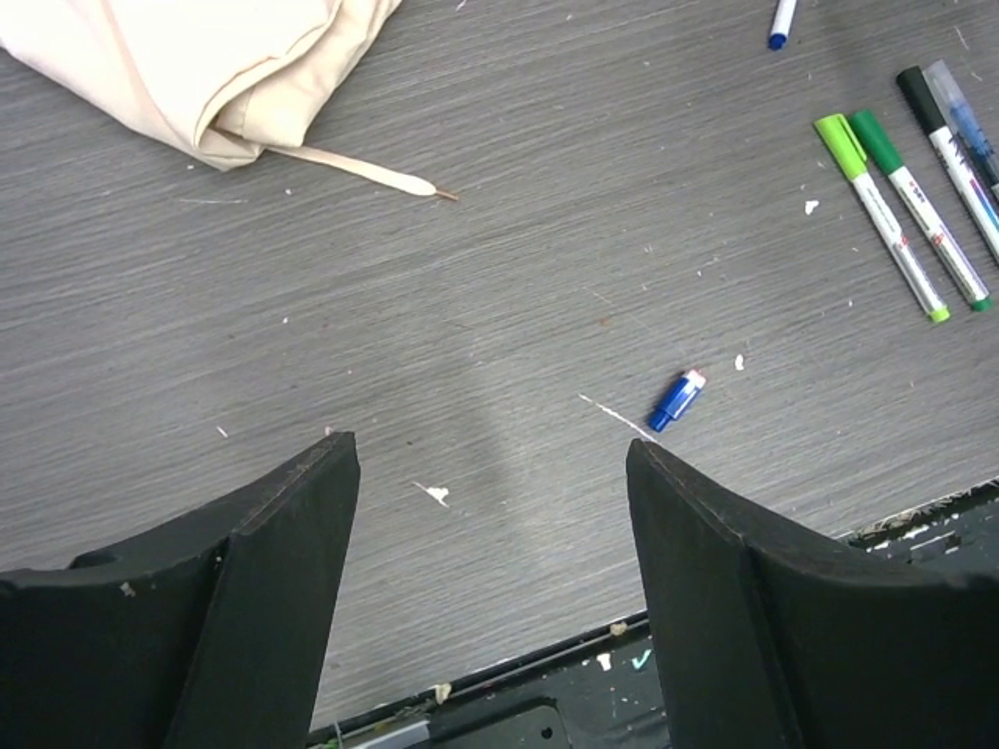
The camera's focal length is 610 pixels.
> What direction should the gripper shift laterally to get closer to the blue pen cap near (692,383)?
Right
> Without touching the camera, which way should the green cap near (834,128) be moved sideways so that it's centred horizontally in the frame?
Left
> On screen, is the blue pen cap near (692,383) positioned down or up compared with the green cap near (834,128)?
Down
